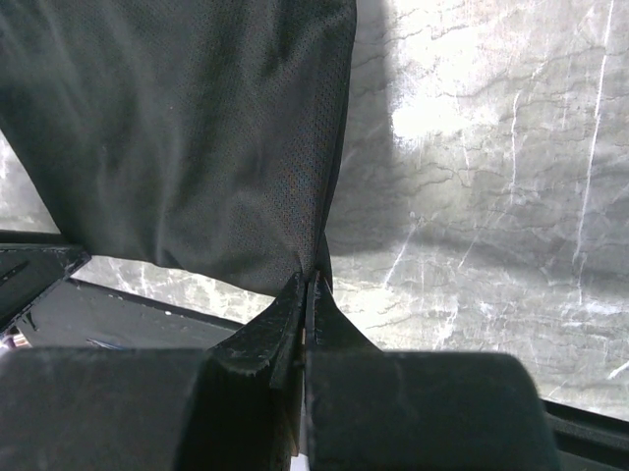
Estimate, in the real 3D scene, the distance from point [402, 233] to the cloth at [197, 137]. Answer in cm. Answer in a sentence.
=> Measured point to point, point [402, 233] and the cloth at [197, 137] are 10.6 cm apart.
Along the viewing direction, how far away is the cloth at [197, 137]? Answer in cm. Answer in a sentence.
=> The cloth at [197, 137] is at a depth of 18.3 cm.
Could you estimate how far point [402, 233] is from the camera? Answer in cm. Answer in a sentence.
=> Point [402, 233] is at a depth of 16.7 cm.
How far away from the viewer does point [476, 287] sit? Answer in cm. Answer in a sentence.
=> From the lens, point [476, 287] is about 16.4 cm away.
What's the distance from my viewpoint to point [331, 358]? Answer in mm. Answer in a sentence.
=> Along the camera's viewing axis, point [331, 358] is 33 mm out.
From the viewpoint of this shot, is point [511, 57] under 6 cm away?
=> no
